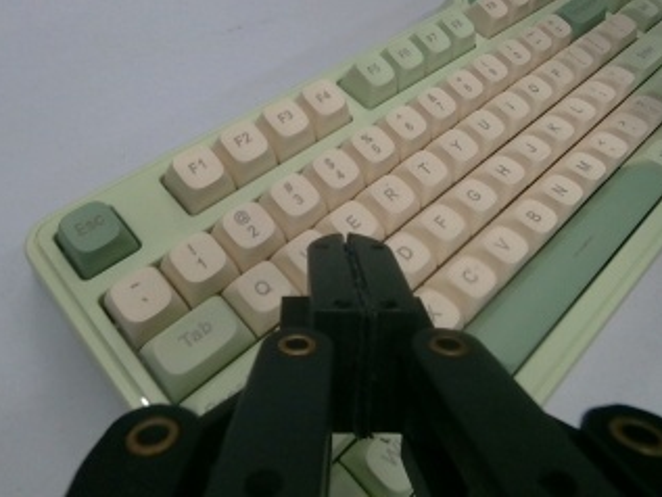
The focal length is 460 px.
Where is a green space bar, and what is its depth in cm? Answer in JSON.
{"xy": [529, 305], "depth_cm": 13.9}
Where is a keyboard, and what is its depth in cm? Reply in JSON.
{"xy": [512, 145], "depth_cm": 17.9}
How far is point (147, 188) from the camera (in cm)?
15.3
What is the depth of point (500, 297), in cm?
14.4
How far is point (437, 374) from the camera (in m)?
0.062
